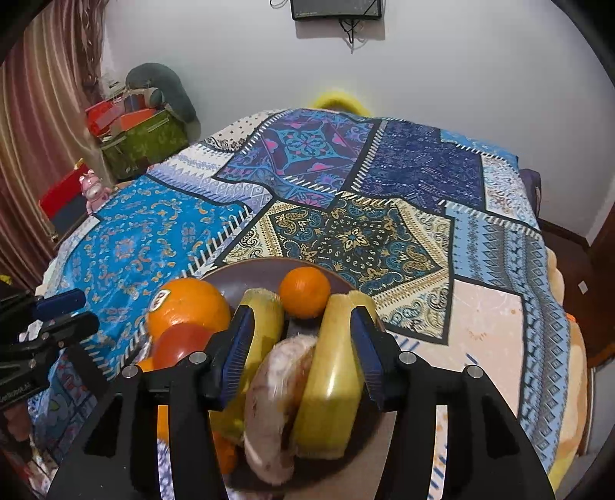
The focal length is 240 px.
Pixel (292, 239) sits 26.1 centimetres from the camera.
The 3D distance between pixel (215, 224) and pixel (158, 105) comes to 137.5 centimetres.
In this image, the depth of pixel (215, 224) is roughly 26.0 centimetres.
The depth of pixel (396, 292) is 20.6 centimetres.
